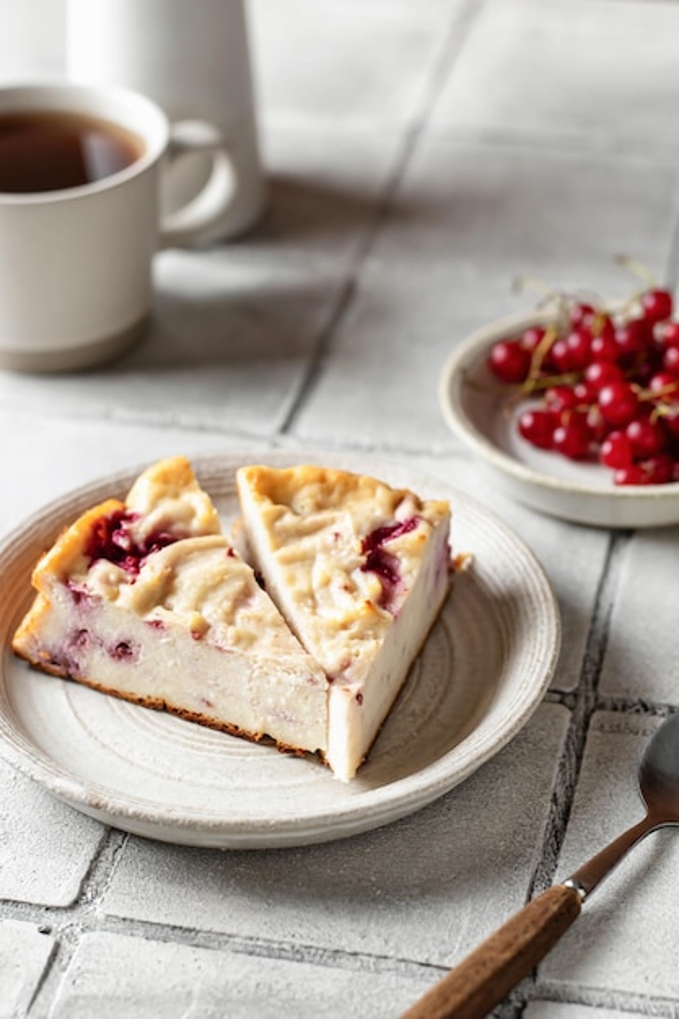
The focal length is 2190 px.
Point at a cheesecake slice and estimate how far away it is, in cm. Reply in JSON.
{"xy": [173, 617], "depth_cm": 63.6}
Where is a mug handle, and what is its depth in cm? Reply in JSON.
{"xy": [209, 194], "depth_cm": 87.2}
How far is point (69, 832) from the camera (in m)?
0.62
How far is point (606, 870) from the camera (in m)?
0.59
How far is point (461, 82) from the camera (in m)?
1.05
